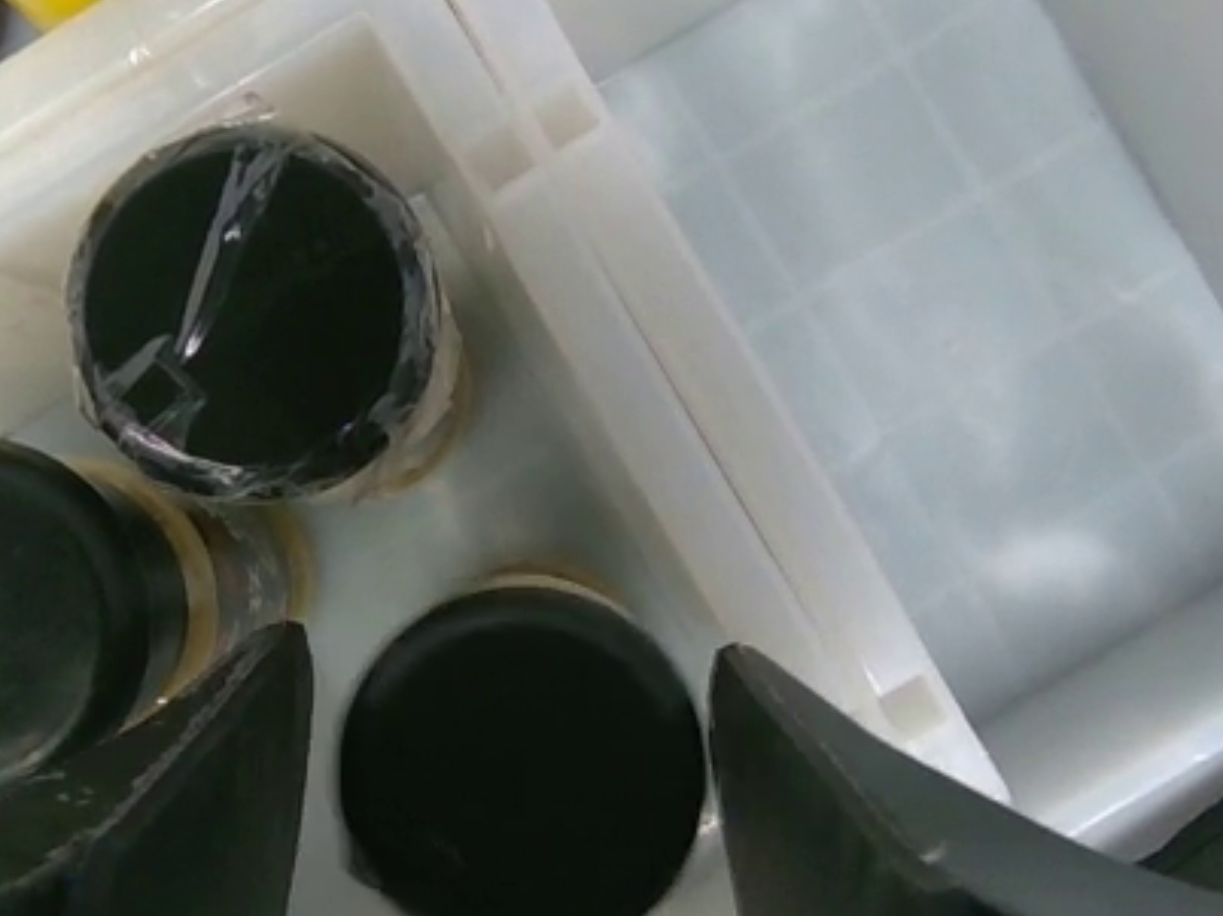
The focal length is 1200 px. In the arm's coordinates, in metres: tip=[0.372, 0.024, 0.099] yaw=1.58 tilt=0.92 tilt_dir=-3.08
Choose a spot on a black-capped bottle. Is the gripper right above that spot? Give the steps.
Black-capped bottle: pixel (518, 765)
Where the gripper would land: (499, 676)
Offset right in the picture ≈ 0.003 m
Offset up in the picture ≈ -0.007 m
Picture right, in the arm's axes = (cos(yaw), sin(yaw)) = (cos(1.58), sin(1.58)) = (-0.009, 1.000)
Picture up, in the arm's axes = (-sin(yaw), cos(yaw)) = (-1.000, -0.009)
Move = offset right × picture right + offset up × picture up = 0.003 × (-0.009, 1.000) + (-0.007) × (-1.000, -0.009) = (0.007, 0.003) m
New position = tip + move = (0.372, 0.024) + (0.007, 0.003) = (0.379, 0.027) m
Length of the move = √(0.007² + 0.003²) = 0.008 m
Lined up (within 0.02 m)? 0.008 < 0.02, so yes
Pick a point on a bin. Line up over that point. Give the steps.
Bin: pixel (959, 235)
Where the gripper would land: (499, 676)
Offset right in the picture ≈ 0.083 m
Offset up in the picture ≈ 0.078 m
Picture right, in the arm's axes = (cos(yaw), sin(yaw)) = (cos(1.58), sin(1.58)) = (-0.009, 1.000)
Picture up, in the arm's axes = (-sin(yaw), cos(yaw)) = (-1.000, -0.009)
Move = offset right × picture right + offset up × picture up = 0.083 × (-0.009, 1.000) + 0.078 × (-1.000, -0.009) = (-0.079, 0.082) m
New position = tip + move = (0.372, 0.024) + (-0.079, 0.082) = (0.293, 0.106) m
Length of the move = √((-0.079)² + 0.082²) = 0.114 m
Lined up to begin with (within 0.02 m)? 0.114 ≥ 0.02, so no
